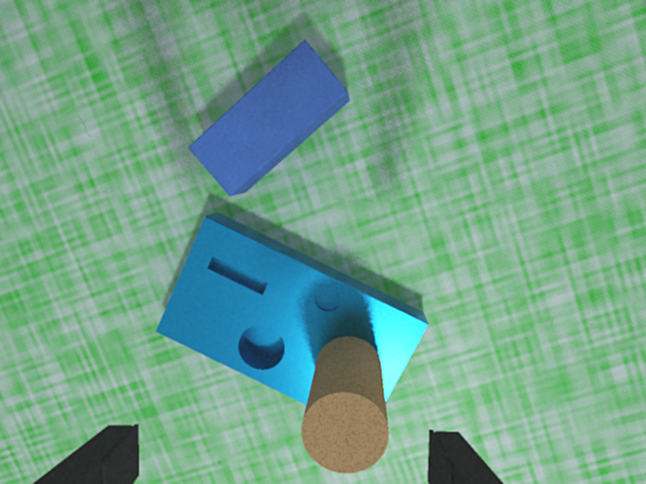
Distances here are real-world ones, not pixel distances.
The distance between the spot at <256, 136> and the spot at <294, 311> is 4 inches.
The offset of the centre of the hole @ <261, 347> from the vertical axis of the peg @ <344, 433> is 2 inches.
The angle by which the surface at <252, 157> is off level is 0°.
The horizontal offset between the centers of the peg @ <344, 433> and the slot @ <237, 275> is 3 inches.
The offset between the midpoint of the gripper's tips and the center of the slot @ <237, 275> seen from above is 2 inches.
